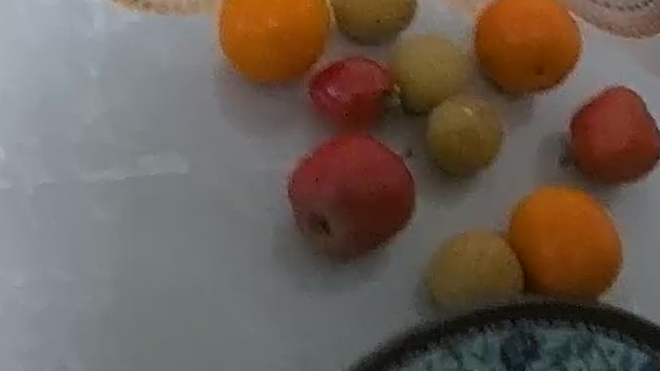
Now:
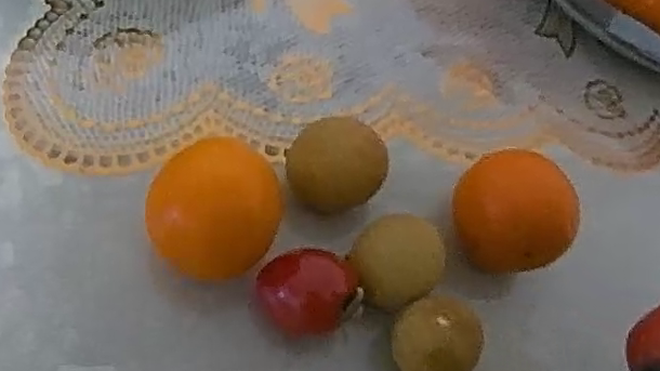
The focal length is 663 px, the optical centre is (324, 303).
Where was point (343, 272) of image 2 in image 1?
[382, 74]
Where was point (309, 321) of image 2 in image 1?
[355, 112]
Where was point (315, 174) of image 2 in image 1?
[356, 6]
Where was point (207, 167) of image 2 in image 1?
out of view
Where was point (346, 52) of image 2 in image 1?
out of view
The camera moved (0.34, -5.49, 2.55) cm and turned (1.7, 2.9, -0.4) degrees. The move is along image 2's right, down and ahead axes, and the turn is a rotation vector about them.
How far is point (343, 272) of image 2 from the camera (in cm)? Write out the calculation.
Same point in image 1: (382, 74)
Lens distortion: too large to triangulate
Depth ≈ 16.4 cm
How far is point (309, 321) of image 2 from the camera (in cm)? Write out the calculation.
Same point in image 1: (355, 112)
Lens distortion: too large to triangulate
Depth ≈ 16.2 cm
